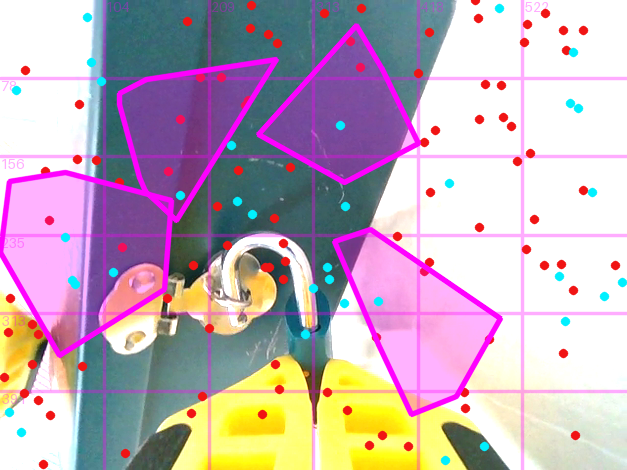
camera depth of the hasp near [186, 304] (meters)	0.089
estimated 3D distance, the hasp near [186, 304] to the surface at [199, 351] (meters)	0.022
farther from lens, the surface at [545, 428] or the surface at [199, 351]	surface at [199, 351]
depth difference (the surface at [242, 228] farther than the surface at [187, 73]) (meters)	0.025
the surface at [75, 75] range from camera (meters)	0.071
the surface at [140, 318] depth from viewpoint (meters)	0.084
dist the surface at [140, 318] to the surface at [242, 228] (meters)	0.030
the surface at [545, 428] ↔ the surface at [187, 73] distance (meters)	0.097
